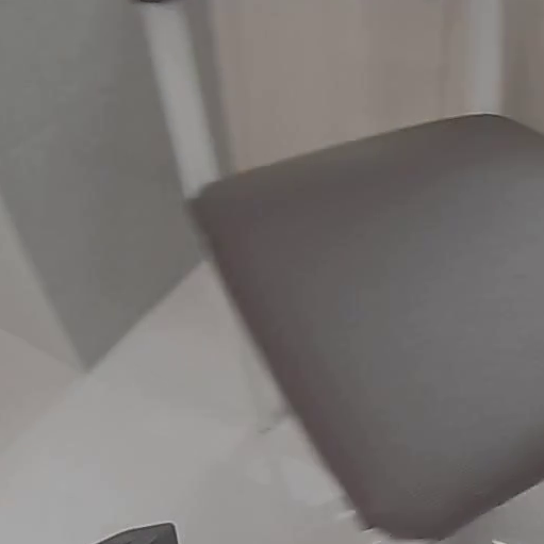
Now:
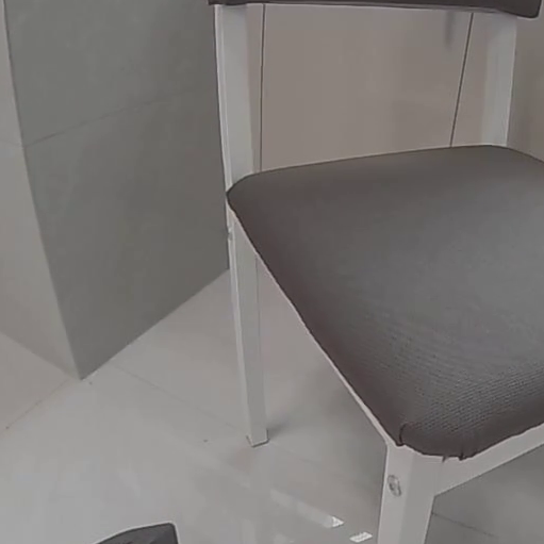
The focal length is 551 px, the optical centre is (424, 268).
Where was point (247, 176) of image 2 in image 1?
[209, 184]
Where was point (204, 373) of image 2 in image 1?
[207, 358]
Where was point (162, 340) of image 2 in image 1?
[163, 325]
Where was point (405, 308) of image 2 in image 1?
[370, 365]
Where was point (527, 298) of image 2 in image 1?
[509, 338]
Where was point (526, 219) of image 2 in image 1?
[514, 222]
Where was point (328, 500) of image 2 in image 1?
[336, 486]
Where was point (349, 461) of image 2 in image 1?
hidden
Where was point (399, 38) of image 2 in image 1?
out of view
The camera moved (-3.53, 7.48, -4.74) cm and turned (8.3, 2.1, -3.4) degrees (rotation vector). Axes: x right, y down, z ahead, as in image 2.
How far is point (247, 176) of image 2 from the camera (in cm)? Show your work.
Match in image 1: (209, 184)
Lens distortion: too large to triangulate
Depth by eye ≈ 52.6 cm
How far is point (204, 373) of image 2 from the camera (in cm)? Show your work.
Match in image 1: (207, 358)
Lens distortion: too large to triangulate
Depth by eye ≈ 87.0 cm
